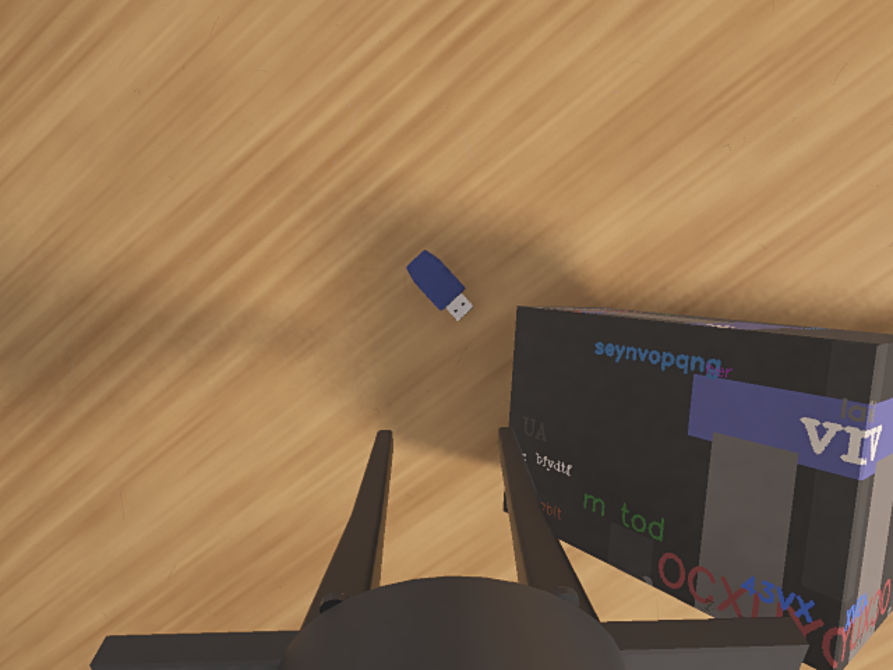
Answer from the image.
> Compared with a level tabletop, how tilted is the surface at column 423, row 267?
5 degrees
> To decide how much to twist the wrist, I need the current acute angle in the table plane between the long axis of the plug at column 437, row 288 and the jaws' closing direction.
48 degrees
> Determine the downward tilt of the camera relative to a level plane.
80 degrees
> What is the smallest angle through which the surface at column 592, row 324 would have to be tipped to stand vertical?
48 degrees
